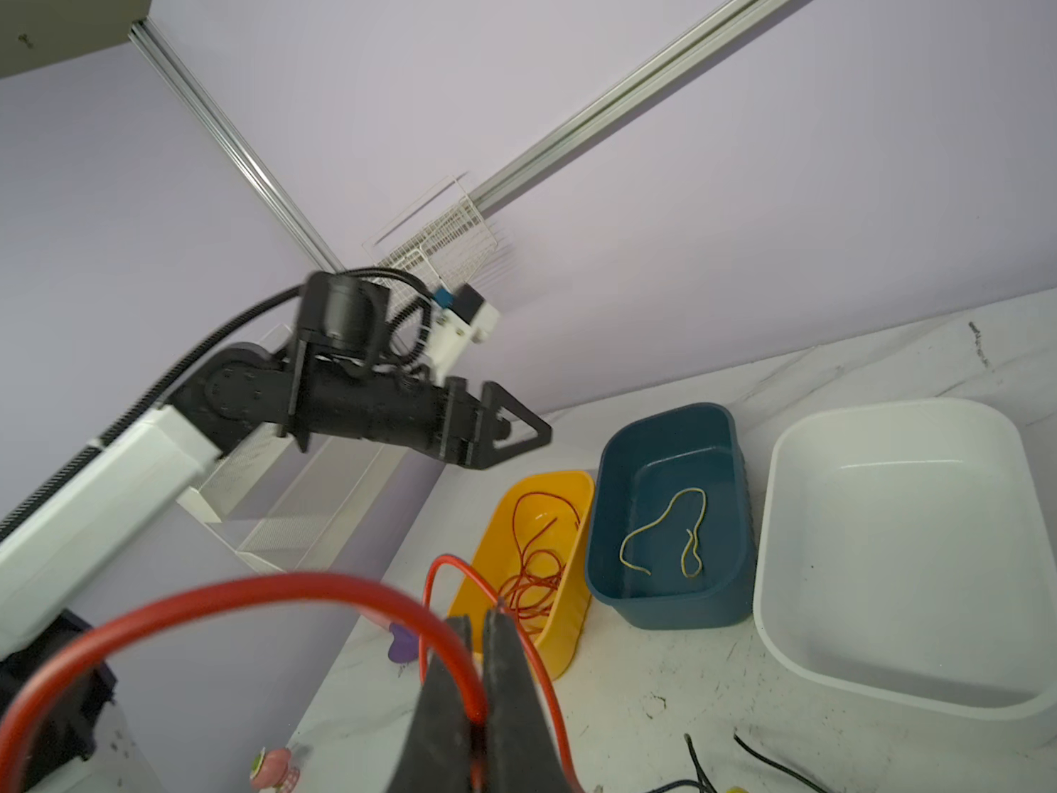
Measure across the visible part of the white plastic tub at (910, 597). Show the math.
Actual size ≈ 23.8 cm
Edge pixels: (905, 723), (942, 399)
Size in pixels = √((942 - 905)² + (723 - 399)²) = 326 px
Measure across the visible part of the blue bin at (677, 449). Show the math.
Actual size ≈ 24.7 cm
Edge pixels: (670, 410), (670, 629)
Size in pixels = 629 - 410 = 219 px
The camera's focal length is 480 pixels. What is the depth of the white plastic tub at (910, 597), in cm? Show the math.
Depth = focal length × actual size / size in pixels = 480 × 23.8 / 326 = 35.0 cm
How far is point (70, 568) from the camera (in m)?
0.317
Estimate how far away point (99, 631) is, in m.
0.063
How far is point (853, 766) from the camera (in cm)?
32.7
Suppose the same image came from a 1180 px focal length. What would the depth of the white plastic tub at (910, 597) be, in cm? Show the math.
Depth = focal length × actual size / size in pixels = 1180 × 23.8 / 326 = 86.1 cm
